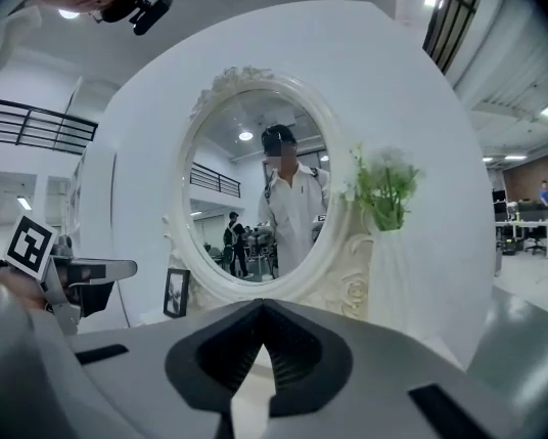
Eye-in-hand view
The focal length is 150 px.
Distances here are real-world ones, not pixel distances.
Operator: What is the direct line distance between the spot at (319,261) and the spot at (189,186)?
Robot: Around 18.9 in, point to point.
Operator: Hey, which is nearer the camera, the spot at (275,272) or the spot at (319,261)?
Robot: The closer one is the spot at (319,261).
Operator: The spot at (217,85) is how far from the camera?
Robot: Around 15.5 in.
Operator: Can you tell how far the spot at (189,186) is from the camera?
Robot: 19.6 in, roughly.
